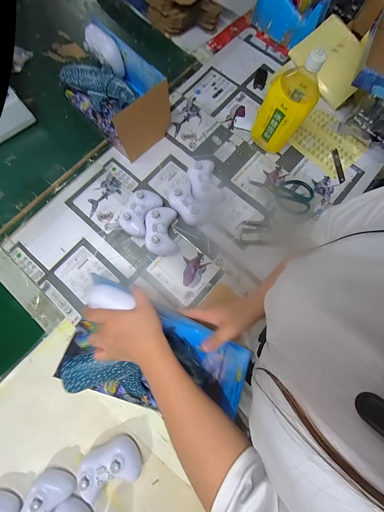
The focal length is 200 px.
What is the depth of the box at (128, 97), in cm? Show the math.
Opposite edges: (84, 30), (170, 116)
True size ≈ 30.1 cm
Apparent size = √((170 - 84)² + (116 - 30)²) = 122 px
Distance from the camera = focal length · true size / apparent size = 200 · 30.1 / 122 = 49.3 cm
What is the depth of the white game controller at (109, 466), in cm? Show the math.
Opposite edges: (77, 489), (140, 452)
True size ≈ 13.3 cm
Apparent size = √((140 - 77)² + (489 - 452)²) = 73 px
Distance from the camera = focal length · true size / apparent size = 200 · 13.3 / 73 = 36.4 cm
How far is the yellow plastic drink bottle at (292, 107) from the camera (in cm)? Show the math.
Opposite edges: (325, 52), (255, 143)
True size ≈ 25.3 cm
Apparent size = √((325 - 255)² + (143 - 52)²) = 115 px
Distance from the camera = focal length · true size / apparent size = 200 · 25.3 / 115 = 44.0 cm
